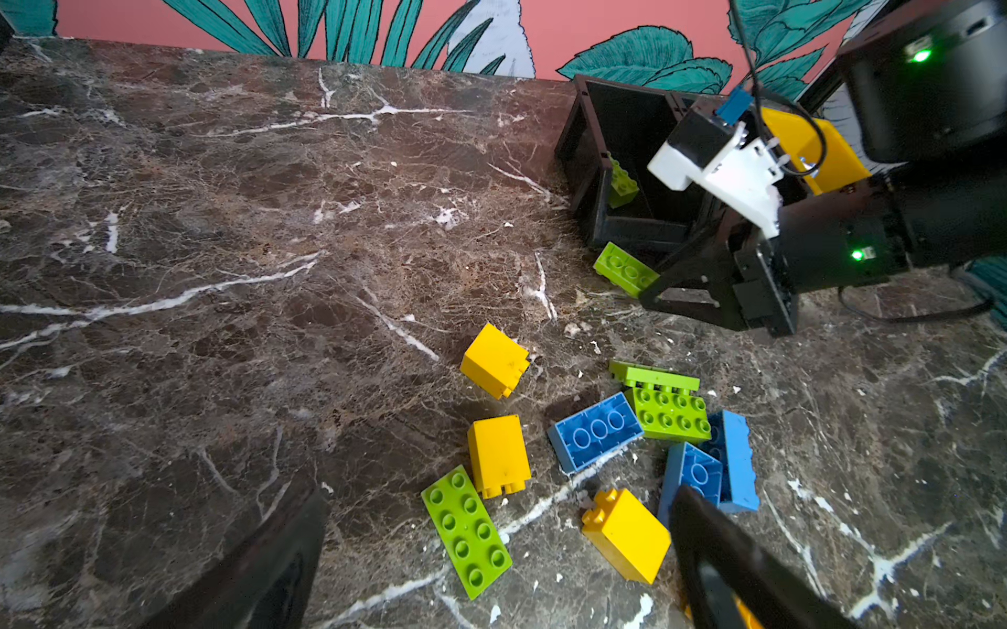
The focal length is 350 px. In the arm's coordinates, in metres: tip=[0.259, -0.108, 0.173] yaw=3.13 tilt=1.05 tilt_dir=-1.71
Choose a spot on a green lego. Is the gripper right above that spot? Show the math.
Green lego: pixel (480, 557)
Where the gripper would land: (437, 528)
Error right in the image: about 0.027 m
Error up in the image: about -0.015 m
Image right, in the arm's axes = (cos(yaw), sin(yaw)) = (cos(3.13), sin(3.13)) = (-1.000, 0.012)
Image up, in the arm's axes = (-sin(yaw), cos(yaw)) = (-0.012, -1.000)
Move = error right * image right + error up * image up = 0.027 * (-1.000, 0.012) + (-0.015) * (-0.012, -1.000) = (-0.027, 0.015) m
Goal = tip + move = (0.259, -0.108) + (-0.027, 0.015) = (0.232, -0.093) m
Length of the move = sqrt((-0.027)^2 + 0.015^2) = 0.031 m
Lined up (within 0.02 m)? 0.031 >= 0.02, so no
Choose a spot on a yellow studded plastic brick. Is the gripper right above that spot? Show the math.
Yellow studded plastic brick: pixel (624, 529)
Where the gripper would land: (437, 528)
Error right in the image: about 0.115 m
Error up in the image: about -0.002 m
Image right, in the arm's axes = (cos(yaw), sin(yaw)) = (cos(3.13), sin(3.13)) = (-1.000, 0.012)
Image up, in the arm's axes = (-sin(yaw), cos(yaw)) = (-0.012, -1.000)
Move = error right * image right + error up * image up = 0.115 * (-1.000, 0.012) + (-0.002) * (-0.012, -1.000) = (-0.115, 0.003) m
Goal = tip + move = (0.259, -0.108) + (-0.115, 0.003) = (0.144, -0.105) m
Length of the move = sqrt((-0.115)^2 + 0.003^2) = 0.115 m
Lined up (within 0.02 m)? 0.115 >= 0.02, so no
